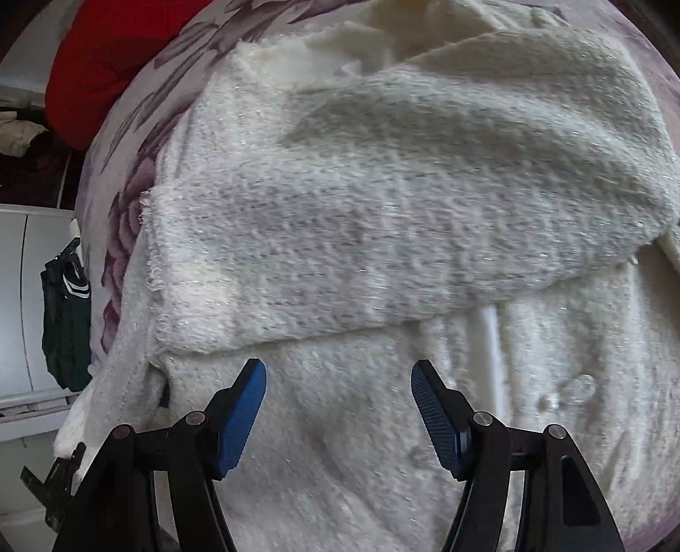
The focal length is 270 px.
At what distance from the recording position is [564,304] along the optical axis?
12.5 cm

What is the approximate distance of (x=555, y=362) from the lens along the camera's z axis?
121mm

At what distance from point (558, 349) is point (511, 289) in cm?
5.3

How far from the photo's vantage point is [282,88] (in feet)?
0.66

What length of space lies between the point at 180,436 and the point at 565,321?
0.20 meters

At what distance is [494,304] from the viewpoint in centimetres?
13.7

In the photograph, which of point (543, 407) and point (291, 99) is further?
point (291, 99)

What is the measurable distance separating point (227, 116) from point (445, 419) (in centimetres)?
26.4

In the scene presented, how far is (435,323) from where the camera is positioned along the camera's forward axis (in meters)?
0.15

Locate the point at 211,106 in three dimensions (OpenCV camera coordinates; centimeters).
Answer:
(-11.7, -15.9, 19.7)

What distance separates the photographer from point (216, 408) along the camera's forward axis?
77mm

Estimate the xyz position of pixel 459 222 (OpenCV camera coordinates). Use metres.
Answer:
(0.064, -0.030, 0.135)

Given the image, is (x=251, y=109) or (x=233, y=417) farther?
(x=251, y=109)

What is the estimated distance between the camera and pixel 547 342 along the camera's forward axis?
125 mm

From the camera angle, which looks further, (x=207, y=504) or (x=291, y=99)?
(x=291, y=99)

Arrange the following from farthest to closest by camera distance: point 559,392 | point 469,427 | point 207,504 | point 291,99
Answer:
point 291,99 → point 559,392 → point 469,427 → point 207,504

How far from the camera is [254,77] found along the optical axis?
19.5cm

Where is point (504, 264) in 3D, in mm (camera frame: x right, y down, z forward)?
(89, -8, 129)

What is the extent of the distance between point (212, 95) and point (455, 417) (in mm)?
294

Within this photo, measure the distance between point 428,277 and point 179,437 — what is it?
133 millimetres

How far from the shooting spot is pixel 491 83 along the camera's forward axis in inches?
4.61

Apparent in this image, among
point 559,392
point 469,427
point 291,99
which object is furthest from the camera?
point 291,99

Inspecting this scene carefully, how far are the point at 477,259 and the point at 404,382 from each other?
80 millimetres
